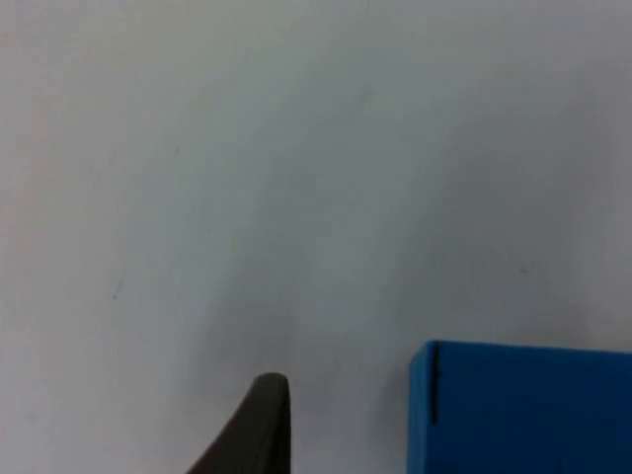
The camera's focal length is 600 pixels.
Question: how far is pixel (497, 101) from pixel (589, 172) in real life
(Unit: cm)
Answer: 3.3 centimetres.

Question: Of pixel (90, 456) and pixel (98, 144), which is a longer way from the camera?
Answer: Pixel (98, 144).

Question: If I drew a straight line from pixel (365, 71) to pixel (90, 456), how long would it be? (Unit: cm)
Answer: 13.2 centimetres.

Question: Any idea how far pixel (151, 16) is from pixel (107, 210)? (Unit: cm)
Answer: 6.9 centimetres.

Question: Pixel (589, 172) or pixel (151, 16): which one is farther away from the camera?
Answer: Pixel (151, 16).

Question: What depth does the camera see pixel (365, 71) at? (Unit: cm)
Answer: 18.3 centimetres.

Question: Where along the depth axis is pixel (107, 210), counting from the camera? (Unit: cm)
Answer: 17.6 centimetres.

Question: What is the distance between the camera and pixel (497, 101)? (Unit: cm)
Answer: 17.8 centimetres.

